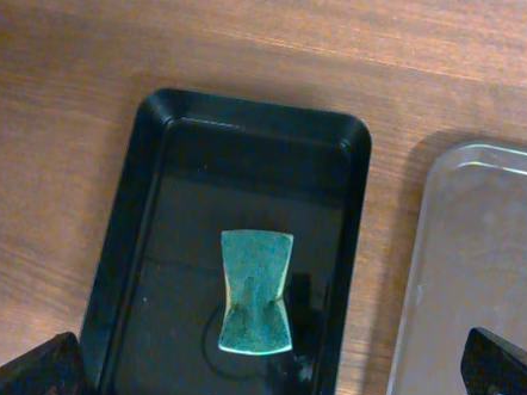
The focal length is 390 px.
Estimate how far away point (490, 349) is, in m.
0.084
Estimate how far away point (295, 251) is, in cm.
32.3
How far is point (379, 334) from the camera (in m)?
0.309
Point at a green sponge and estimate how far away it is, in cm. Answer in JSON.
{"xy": [256, 250], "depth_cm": 29.5}
